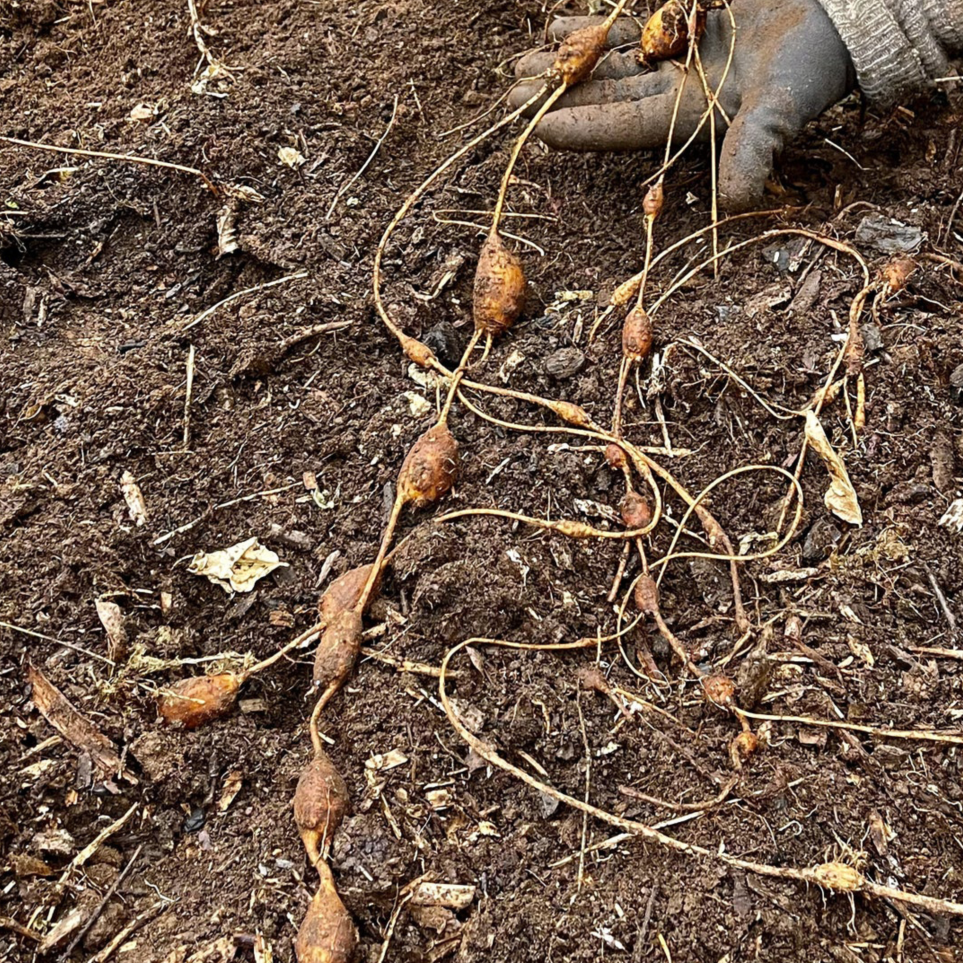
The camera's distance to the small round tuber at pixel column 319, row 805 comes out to 22 inches.
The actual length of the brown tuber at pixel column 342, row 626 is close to 2 inches.
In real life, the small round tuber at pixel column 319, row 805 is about 2 inches long.
